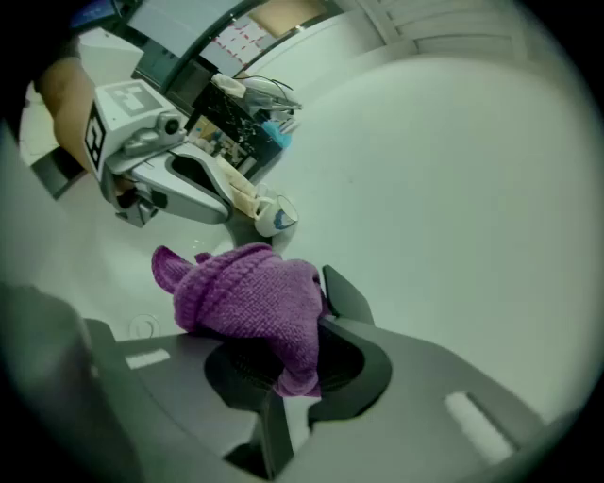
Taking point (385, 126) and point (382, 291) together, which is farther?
point (385, 126)

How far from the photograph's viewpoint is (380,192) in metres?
0.245

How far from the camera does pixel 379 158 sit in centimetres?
28.3

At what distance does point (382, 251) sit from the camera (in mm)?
199

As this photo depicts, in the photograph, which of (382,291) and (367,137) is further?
(367,137)

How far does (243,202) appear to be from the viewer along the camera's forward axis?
322 mm

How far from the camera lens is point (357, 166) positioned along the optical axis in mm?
317

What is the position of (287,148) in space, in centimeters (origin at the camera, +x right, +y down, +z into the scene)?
(-9.2, -53.4, 74.6)

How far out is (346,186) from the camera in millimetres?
308

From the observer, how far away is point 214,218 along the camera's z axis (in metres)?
0.126

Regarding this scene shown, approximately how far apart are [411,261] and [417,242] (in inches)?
1.18

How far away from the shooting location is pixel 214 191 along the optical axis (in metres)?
0.129

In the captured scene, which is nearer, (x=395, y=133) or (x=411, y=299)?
(x=411, y=299)

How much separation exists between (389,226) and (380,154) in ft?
0.677

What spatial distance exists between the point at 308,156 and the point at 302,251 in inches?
16.43

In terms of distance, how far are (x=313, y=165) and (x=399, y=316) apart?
0.468 m

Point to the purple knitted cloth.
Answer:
[246, 294]

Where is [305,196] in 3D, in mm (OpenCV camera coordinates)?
(6, -121, 388)
